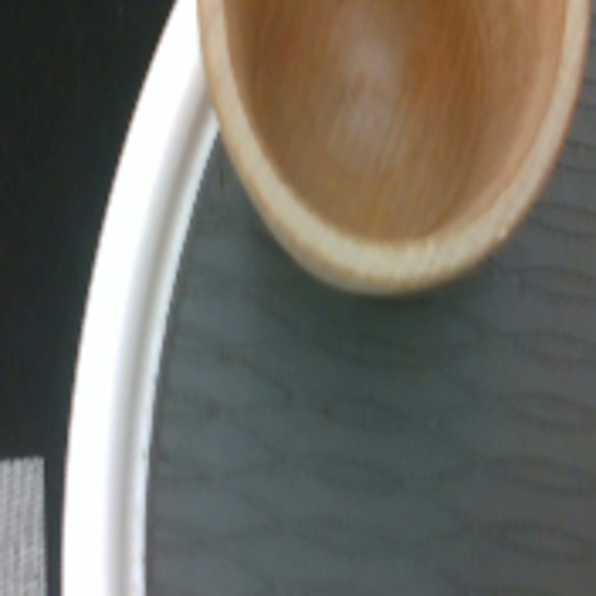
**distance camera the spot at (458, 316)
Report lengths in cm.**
19.4 cm

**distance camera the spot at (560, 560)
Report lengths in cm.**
19.1 cm

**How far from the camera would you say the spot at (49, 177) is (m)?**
0.382 m

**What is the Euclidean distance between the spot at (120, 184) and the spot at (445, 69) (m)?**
0.074 m

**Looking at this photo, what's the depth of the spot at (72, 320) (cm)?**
37.8 cm

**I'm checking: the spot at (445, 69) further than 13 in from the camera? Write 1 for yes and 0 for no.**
0

